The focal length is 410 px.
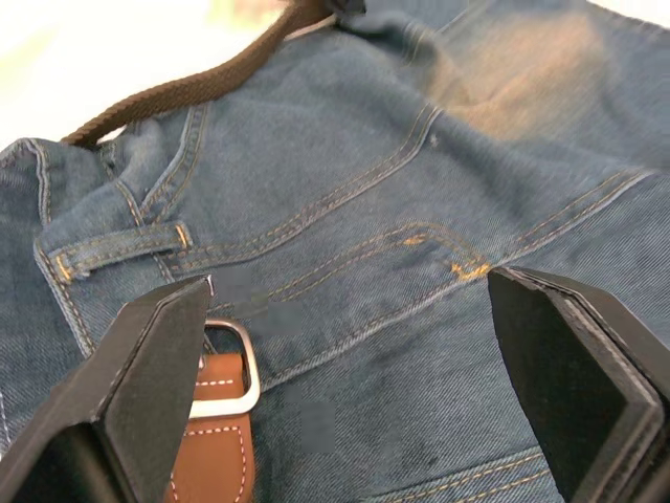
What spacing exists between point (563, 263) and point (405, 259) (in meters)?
0.067

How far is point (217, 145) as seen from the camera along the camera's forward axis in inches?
7.88

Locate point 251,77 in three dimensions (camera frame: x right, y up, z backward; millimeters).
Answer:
(-47, 95, -227)

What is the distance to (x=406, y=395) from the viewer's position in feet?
0.469

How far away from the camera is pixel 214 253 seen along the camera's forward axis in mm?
175

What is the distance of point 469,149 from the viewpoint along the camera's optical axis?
0.201m

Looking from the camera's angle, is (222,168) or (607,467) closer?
(607,467)

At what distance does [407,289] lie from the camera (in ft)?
0.542

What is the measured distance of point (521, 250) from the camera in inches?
6.88

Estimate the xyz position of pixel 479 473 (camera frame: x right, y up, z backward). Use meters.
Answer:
(0.044, -0.068, -0.123)

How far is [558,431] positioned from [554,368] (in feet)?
0.036

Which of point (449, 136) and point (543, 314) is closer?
point (543, 314)

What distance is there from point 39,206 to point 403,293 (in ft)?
0.497

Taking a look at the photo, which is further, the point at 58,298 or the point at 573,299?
the point at 58,298

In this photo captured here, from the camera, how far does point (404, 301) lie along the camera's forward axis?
6.40 inches

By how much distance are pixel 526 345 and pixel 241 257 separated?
124mm

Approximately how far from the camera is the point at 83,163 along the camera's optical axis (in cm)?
18.3
